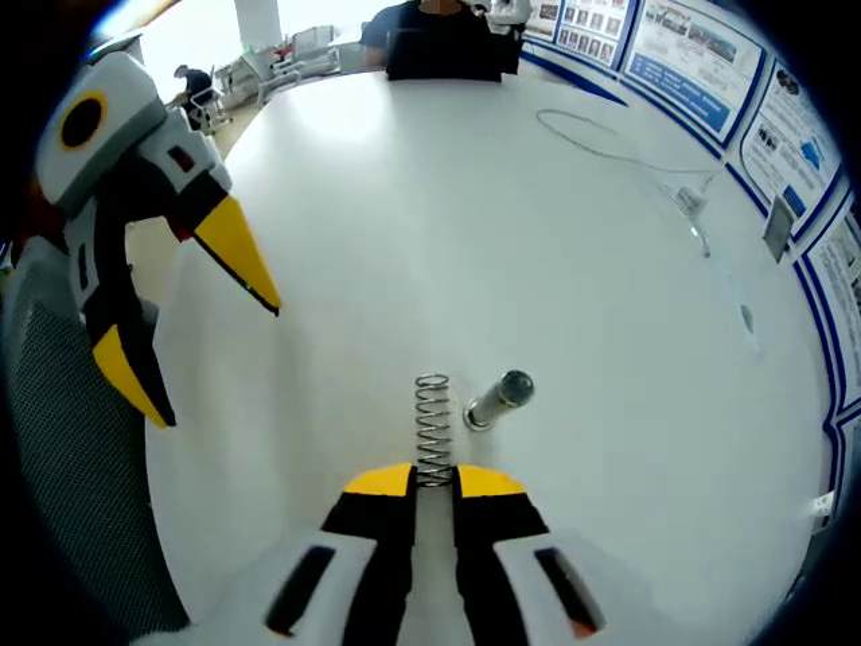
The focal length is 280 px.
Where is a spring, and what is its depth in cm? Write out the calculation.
Position in the image: (432, 424)
Endpoints: (416, 430), (450, 430)
Size in pixels = 450 - 416 = 34 px
Actual size ≈ 1.6 cm
Depth = focal length * actual size / size in pixels = 280 * 1.6 / 34 = 13.2 cm
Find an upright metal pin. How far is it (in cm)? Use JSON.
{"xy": [497, 399], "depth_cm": 8.6}
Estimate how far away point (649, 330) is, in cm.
16.0
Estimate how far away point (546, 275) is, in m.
0.17
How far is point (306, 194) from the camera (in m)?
0.20
